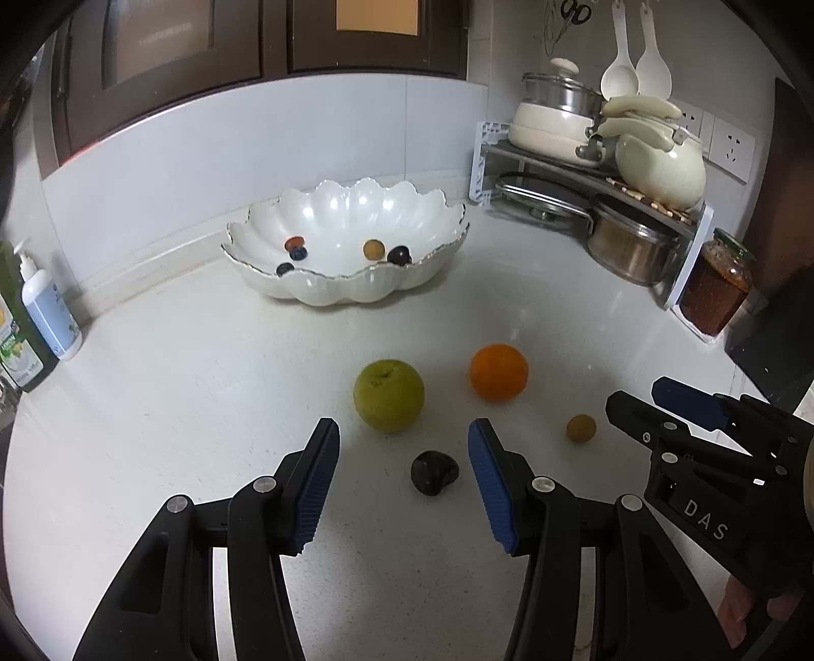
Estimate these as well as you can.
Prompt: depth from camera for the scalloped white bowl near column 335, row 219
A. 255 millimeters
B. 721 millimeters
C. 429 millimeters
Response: C. 429 millimeters

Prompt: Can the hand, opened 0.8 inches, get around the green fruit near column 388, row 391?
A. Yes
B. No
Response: B. No

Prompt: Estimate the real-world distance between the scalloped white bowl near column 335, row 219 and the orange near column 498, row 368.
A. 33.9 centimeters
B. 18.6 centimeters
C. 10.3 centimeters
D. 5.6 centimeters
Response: A. 33.9 centimeters

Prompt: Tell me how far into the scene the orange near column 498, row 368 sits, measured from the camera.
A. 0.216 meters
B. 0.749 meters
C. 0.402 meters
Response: A. 0.216 meters

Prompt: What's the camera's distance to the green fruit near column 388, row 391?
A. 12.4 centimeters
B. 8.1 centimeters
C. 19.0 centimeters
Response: C. 19.0 centimeters

